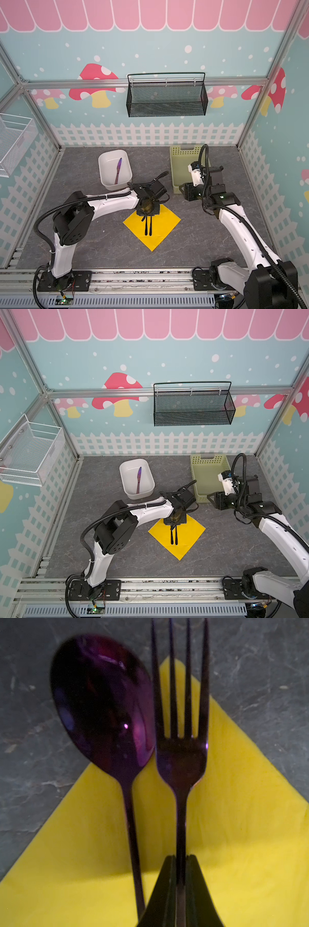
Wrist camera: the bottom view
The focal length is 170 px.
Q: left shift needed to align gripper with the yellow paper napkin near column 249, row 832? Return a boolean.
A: false
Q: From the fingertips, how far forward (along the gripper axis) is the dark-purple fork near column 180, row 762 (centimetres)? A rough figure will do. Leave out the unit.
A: 1
